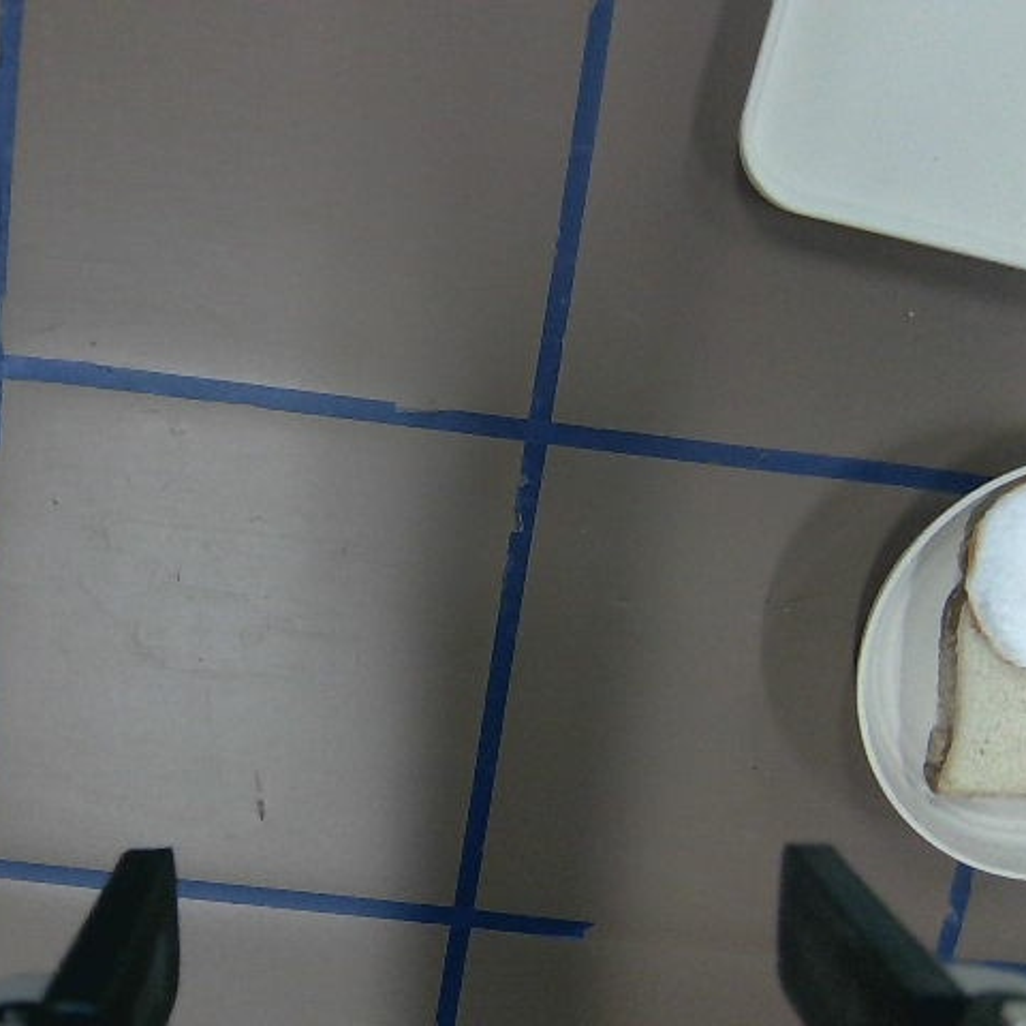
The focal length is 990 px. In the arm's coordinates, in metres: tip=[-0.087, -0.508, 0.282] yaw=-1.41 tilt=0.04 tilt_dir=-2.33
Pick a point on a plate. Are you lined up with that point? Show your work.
Plate: at (1016, 838)
Spot straight below the gripper: (410, 553)
Gap right in the image ≈ 0.280 m
Gap up in the image ≈ -0.141 m
Image right, in the arm's axes = (cos(yaw), sin(yaw)) = (cos(-1.41), sin(-1.41)) = (0.160, -0.987)
Image up, in the arm's axes = (-sin(yaw), cos(yaw)) = (0.987, 0.160)
Move = gap right * image right + gap up * image up = 0.280 * (0.160, -0.987) + (-0.141) * (0.987, 0.160) = (-0.094, -0.299) m
Target = tip + move = (-0.087, -0.508) + (-0.094, -0.299) = (-0.181, -0.807) m
Distance to move = sqrt((-0.094)^2 + (-0.299)^2) = 0.313 m
Lined up (within 0.02 m)? 0.313 >= 0.02, so no
